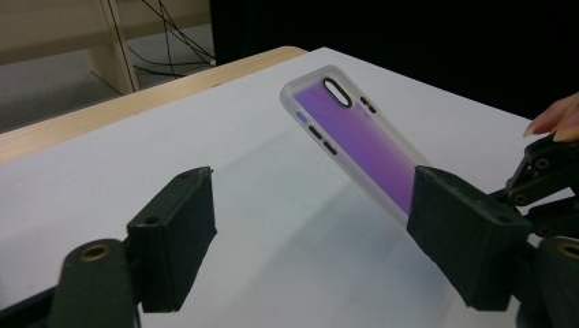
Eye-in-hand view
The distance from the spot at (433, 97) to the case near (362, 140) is 32.2 centimeters.
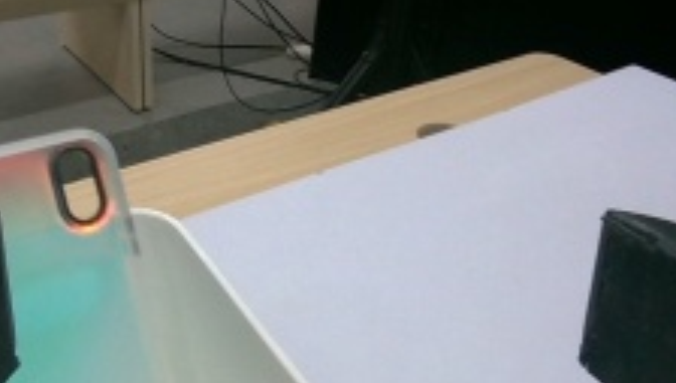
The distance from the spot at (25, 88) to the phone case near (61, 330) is 177.4 centimeters.
